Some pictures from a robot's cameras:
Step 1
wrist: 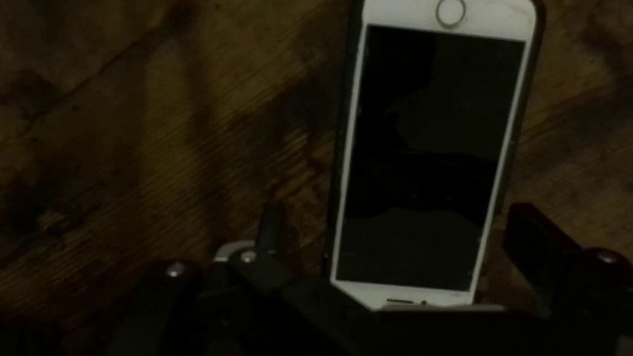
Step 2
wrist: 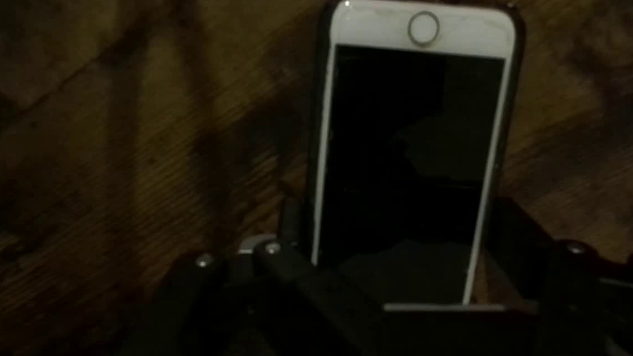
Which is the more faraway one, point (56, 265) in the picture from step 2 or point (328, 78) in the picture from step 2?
point (56, 265) in the picture from step 2
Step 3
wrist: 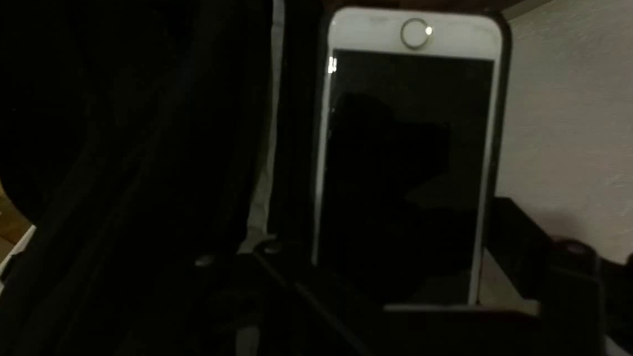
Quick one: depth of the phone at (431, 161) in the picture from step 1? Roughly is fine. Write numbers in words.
one hundred sixty-five millimetres
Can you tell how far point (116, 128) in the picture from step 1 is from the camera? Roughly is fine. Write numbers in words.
one hundred sixty-nine millimetres
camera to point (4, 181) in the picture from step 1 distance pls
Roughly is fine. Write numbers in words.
one hundred seventy-five millimetres
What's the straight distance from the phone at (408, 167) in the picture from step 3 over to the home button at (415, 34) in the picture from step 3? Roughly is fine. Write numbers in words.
forty-six millimetres
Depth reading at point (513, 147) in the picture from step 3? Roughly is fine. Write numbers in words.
three hundred five millimetres
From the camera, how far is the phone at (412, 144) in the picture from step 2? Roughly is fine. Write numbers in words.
one hundred fifty millimetres
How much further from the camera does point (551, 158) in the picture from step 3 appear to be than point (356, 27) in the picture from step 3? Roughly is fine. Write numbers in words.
one hundred forty-two millimetres
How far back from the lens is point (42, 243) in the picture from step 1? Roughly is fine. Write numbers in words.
one hundred eighty-three millimetres
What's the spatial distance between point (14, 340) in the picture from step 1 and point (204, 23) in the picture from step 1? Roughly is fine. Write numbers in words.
one hundred sixty-seven millimetres
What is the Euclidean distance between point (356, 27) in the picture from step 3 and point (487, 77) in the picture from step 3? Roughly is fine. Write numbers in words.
forty-nine millimetres
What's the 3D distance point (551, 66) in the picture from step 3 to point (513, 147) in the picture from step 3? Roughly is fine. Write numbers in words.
eighty-one millimetres
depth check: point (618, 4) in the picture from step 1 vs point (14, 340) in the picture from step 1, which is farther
point (14, 340) in the picture from step 1
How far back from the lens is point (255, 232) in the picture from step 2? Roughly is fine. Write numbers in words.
one hundred sixty-seven millimetres
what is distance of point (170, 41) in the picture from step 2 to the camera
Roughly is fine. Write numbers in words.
one hundred fifty-one millimetres
